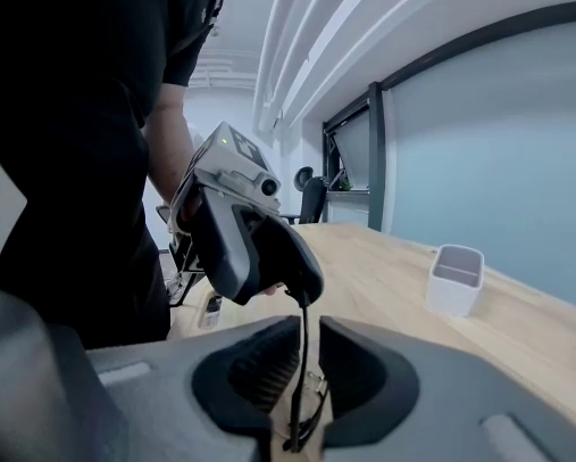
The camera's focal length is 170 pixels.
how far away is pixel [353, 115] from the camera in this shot 1371 mm or so.
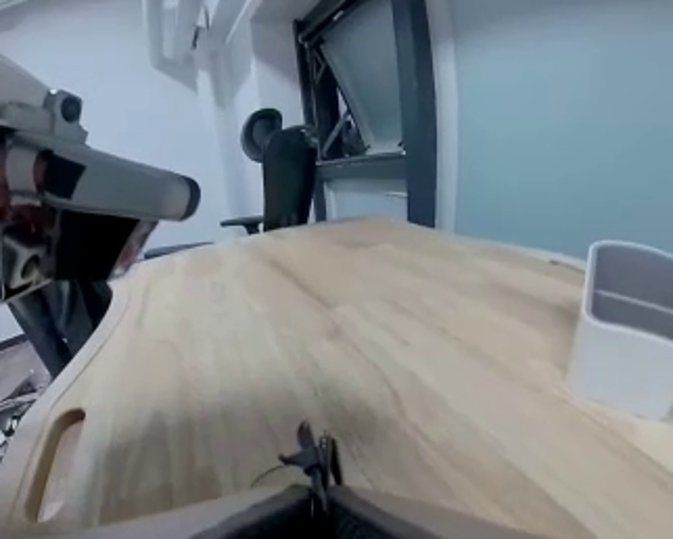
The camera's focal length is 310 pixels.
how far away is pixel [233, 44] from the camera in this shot 1980 mm or so.
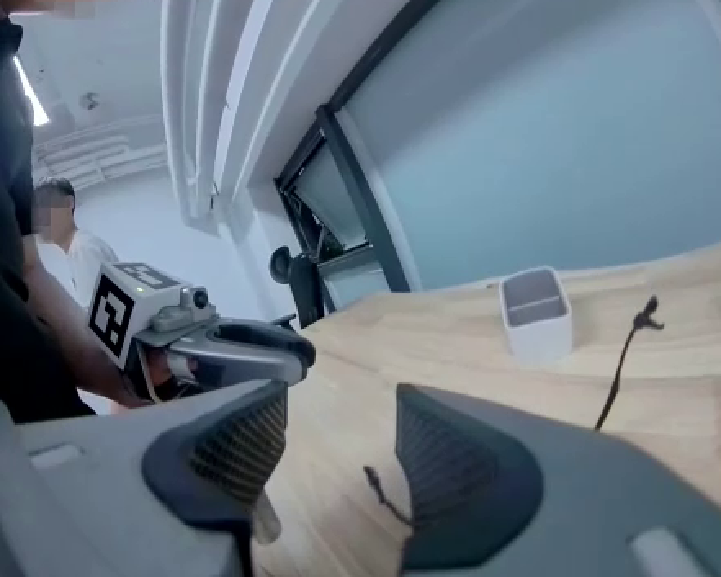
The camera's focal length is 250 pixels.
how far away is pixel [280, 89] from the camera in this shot 1002 mm or so.
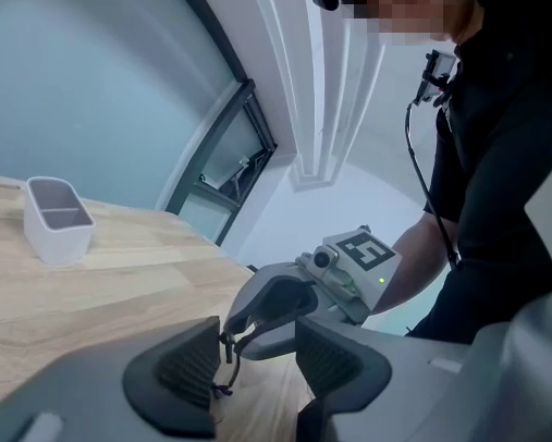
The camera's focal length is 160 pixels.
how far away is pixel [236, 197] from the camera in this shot 2018 mm or so.
